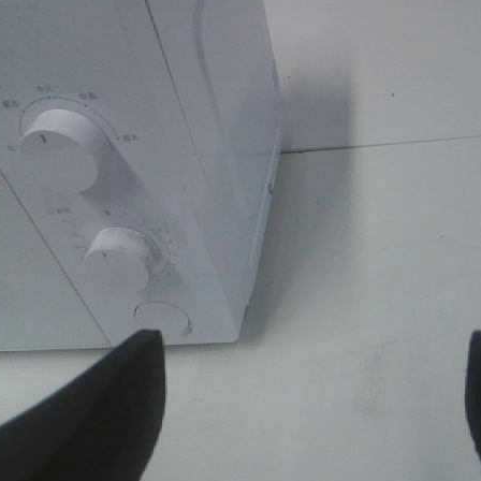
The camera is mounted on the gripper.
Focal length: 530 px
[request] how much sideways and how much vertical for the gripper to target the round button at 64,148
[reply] Needs 11.2 cm to the left and 1.8 cm up to point at the round button at 64,148.
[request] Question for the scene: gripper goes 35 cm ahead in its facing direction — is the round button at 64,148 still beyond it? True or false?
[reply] false
